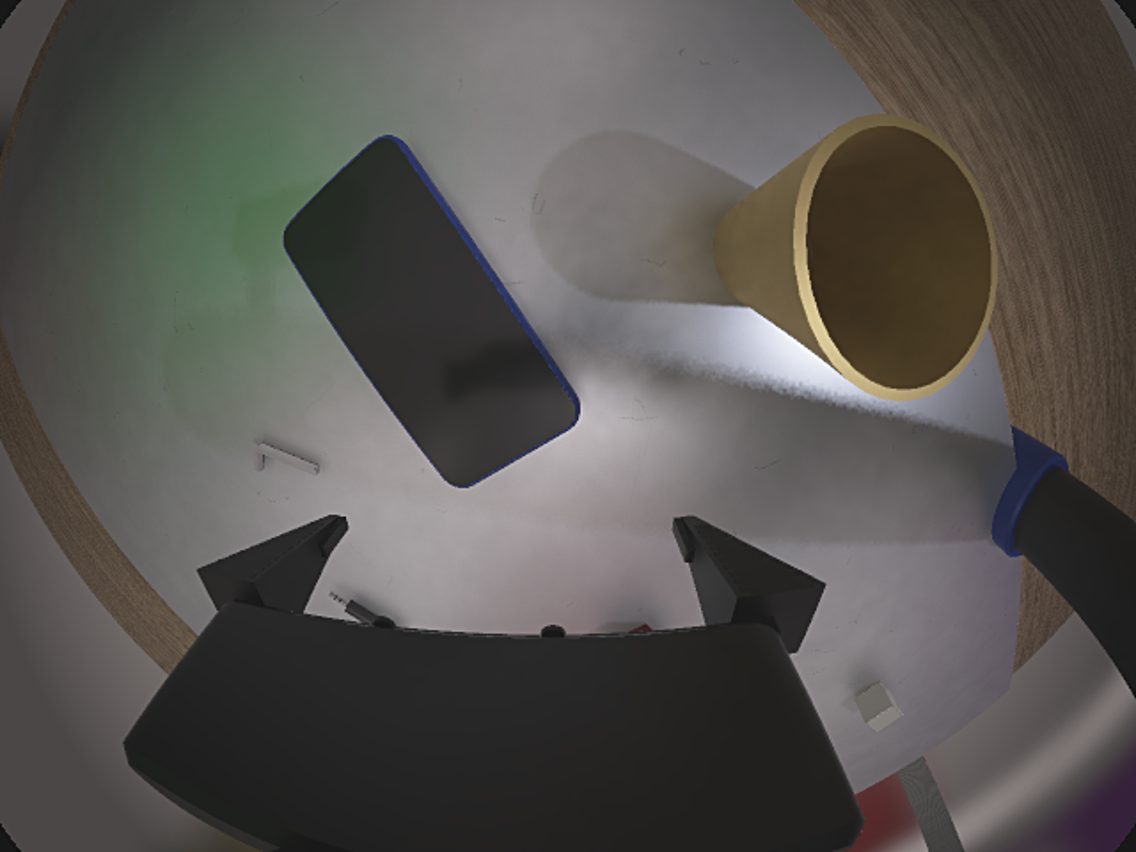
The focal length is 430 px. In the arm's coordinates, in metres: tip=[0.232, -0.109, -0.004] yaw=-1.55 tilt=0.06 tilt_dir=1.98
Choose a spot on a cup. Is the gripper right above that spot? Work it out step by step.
Cup: at (870, 256)
Where the gripper would land: (527, 444)
Error right in the image ≈ 0.127 m
Error up in the image ≈ 0.086 m
Image right, in the arm's axes = (cos(yaw), sin(yaw)) = (cos(-1.55), sin(-1.55)) = (0.021, -1.000)
Image up, in the arm's axes = (-sin(yaw), cos(yaw)) = (1.000, 0.021)
Move = error right * image right + error up * image up = 0.127 * (0.021, -1.000) + 0.086 * (1.000, 0.021) = (0.089, -0.125) m
Goal = tip + move = (0.232, -0.109) + (0.089, -0.125) = (0.321, -0.234) m
Distance to move = sqrt(0.089^2 + (-0.125)^2) = 0.153 m
Lined up (within 0.02 m)? 0.153 >= 0.02, so no
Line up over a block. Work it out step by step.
Block: at (877, 707)
Where the gripper would land: (527, 444)
Error right in the image ≈ 0.287 m
Error up in the image ≈ -0.248 m
Image right, in the arm's axes = (cos(yaw), sin(yaw)) = (cos(-1.55), sin(-1.55)) = (0.021, -1.000)
Image up, in the arm's axes = (-sin(yaw), cos(yaw)) = (1.000, 0.021)
Move = error right * image right + error up * image up = 0.287 * (0.021, -1.000) + (-0.248) * (1.000, 0.021) = (-0.242, -0.292) m
Goal = tip + move = (0.232, -0.109) + (-0.242, -0.292) = (-0.010, -0.401) m
Distance to move = sqrt((-0.242)^2 + (-0.292)^2) = 0.379 m
Lined up before the move (within 0.02 m)? 0.379 >= 0.02, so no
